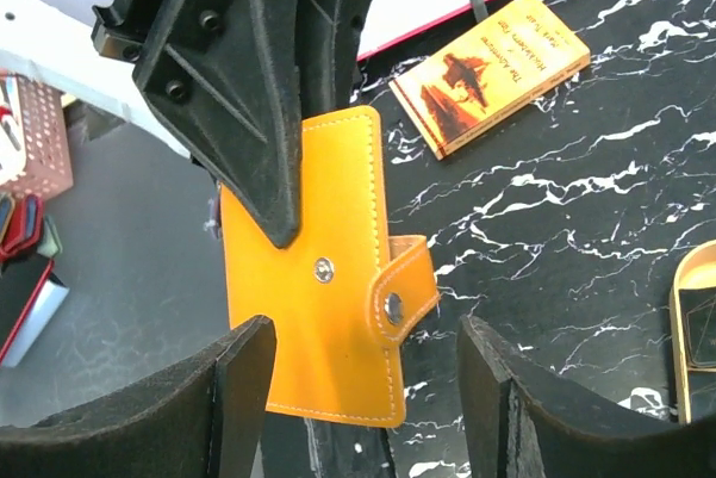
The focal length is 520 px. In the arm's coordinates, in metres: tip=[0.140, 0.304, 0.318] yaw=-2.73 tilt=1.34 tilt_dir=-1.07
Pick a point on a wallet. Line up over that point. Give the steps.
Wallet: at (344, 287)
Where the gripper would land: (378, 339)
Gap right in the picture ≈ -0.010 m
Gap up in the picture ≈ 0.019 m
Picture right, in the arm's axes = (cos(yaw), sin(yaw)) = (cos(-2.73), sin(-2.73)) = (-0.916, -0.400)
Picture up, in the arm's axes = (-sin(yaw), cos(yaw)) = (0.400, -0.916)
Move = gap right * picture right + gap up * picture up = -0.010 * (-0.916, -0.400) + 0.019 * (0.400, -0.916) = (0.017, -0.013) m
New position = tip + move = (0.140, 0.304) + (0.017, -0.013) = (0.157, 0.291) m
Distance to move = sqrt(0.017^2 + (-0.013)^2) = 0.021 m
Lined up before moving (within 0.02 m)? 0.021 >= 0.02, so no
